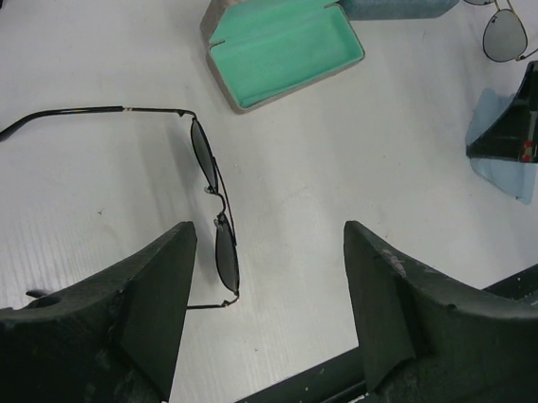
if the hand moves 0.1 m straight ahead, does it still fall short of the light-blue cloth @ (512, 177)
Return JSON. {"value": true}
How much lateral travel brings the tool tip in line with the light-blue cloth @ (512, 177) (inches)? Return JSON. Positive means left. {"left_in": -12.2}
